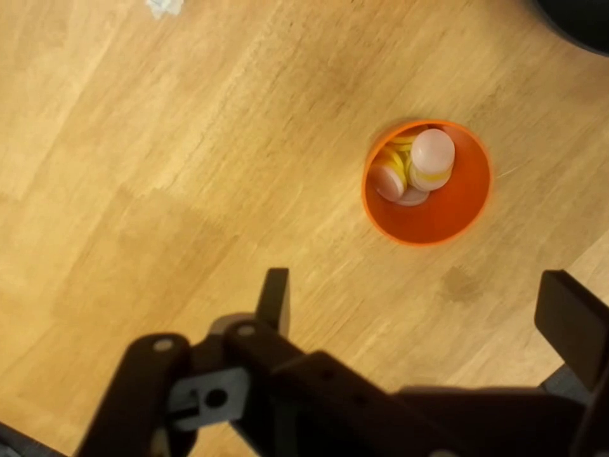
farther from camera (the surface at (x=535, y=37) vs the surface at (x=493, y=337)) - the surface at (x=493, y=337)
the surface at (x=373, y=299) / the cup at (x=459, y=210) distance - 129 millimetres
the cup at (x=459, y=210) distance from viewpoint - 295 millimetres
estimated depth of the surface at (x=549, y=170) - 349 millimetres
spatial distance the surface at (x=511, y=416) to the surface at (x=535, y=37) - 309 millimetres
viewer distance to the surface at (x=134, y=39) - 329 millimetres
